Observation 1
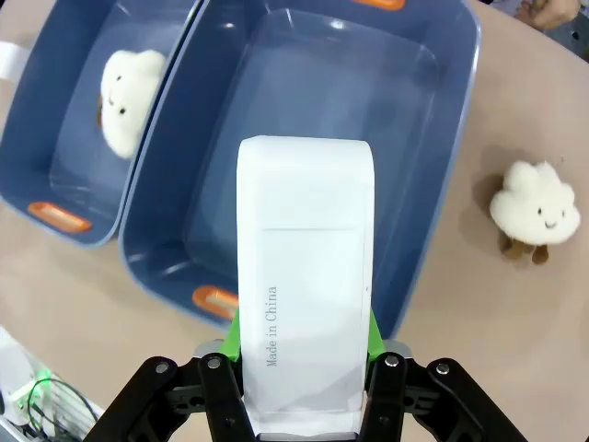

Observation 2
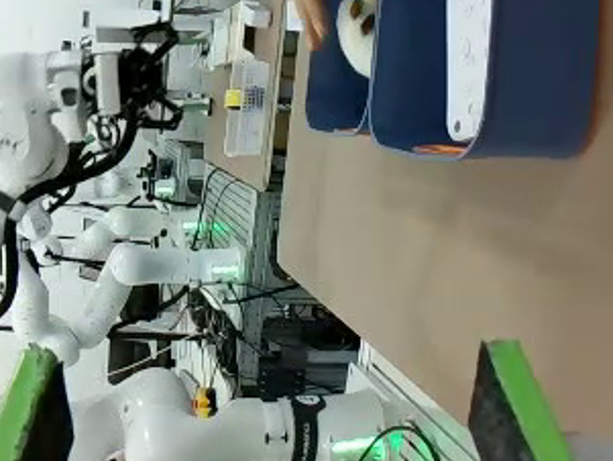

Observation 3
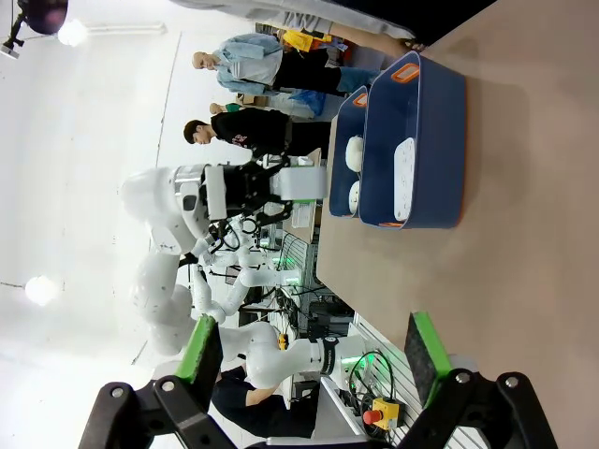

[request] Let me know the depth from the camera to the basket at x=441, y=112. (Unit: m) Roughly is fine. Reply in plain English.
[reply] Relative to the camera, the basket at x=441, y=112 sits at a depth of 0.44 meters.
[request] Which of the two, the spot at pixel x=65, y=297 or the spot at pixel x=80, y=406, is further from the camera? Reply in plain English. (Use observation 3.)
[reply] Between the spot at pixel x=65, y=297 and the spot at pixel x=80, y=406, the one lying at greater depth is the spot at pixel x=65, y=297.
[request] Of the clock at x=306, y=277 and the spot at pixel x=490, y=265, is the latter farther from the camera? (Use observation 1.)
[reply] yes
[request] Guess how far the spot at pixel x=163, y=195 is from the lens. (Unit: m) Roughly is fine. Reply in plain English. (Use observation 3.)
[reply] Measured from the camera, the spot at pixel x=163, y=195 is 0.54 meters away.
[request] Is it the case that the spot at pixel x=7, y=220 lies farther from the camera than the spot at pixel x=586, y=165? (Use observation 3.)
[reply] yes
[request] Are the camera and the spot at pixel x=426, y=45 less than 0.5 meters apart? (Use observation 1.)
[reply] yes
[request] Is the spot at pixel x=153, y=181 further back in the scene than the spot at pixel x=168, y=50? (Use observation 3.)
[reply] no
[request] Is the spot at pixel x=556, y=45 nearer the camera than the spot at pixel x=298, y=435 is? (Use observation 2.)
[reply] yes
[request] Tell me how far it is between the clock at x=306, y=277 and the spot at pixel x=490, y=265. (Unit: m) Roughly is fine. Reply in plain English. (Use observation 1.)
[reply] As the crow flies, the clock at x=306, y=277 to the spot at pixel x=490, y=265 is 0.24 meters.
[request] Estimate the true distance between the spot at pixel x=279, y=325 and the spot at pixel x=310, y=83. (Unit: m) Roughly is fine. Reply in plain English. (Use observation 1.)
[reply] The estimated distance from the spot at pixel x=310, y=83 to the spot at pixel x=279, y=325 is 0.24 meters.
